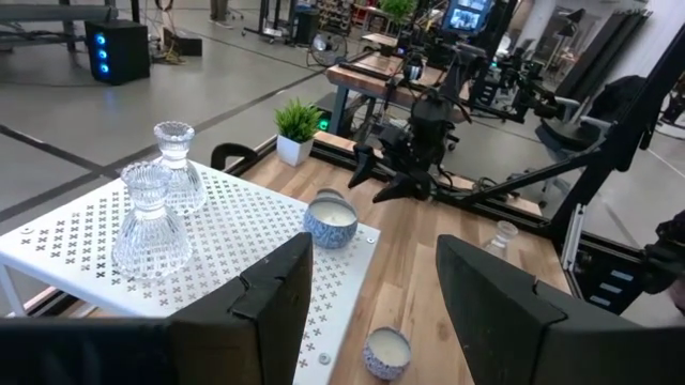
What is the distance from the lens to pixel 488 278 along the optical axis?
0.07m

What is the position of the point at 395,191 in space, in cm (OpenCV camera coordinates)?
(9.8, -0.7, 67.4)

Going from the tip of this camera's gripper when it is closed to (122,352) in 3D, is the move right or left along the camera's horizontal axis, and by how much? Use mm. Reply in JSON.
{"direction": "left", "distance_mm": 33}

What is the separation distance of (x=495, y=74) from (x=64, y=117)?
3.00 m

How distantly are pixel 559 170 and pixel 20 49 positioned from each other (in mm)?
4585

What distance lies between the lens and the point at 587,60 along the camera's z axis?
4.08 meters

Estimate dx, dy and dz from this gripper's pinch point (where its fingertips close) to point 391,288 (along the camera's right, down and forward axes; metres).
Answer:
(0.068, 0.138, 0.476)

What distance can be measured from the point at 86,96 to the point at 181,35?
6.056ft

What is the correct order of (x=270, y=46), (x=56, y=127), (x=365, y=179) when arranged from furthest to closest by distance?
(x=270, y=46) > (x=56, y=127) > (x=365, y=179)

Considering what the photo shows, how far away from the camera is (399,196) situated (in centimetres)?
68.2

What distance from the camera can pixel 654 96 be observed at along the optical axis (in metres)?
0.65

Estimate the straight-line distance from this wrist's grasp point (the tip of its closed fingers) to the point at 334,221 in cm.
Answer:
27.7

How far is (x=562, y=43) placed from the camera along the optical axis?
4284 mm

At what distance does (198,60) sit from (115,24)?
4.076 feet

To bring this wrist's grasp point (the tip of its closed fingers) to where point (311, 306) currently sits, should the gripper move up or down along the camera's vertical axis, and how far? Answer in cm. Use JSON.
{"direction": "down", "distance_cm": 8.4}

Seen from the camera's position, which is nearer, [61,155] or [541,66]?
[541,66]

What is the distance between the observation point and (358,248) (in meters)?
0.41

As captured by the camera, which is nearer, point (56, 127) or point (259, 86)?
point (56, 127)

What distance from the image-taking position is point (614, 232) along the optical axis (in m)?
2.77

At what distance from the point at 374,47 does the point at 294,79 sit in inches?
95.84

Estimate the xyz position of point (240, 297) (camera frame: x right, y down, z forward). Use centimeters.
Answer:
(-2.0, 2.0, 6.7)

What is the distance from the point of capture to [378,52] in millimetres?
2218

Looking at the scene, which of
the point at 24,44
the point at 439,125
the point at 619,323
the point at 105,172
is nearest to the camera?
the point at 619,323

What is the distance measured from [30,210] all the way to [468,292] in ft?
7.39

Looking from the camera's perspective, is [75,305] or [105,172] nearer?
[75,305]

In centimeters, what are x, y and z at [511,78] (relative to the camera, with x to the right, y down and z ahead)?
(98.4, -69.3, 204.1)

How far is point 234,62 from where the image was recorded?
14.827ft
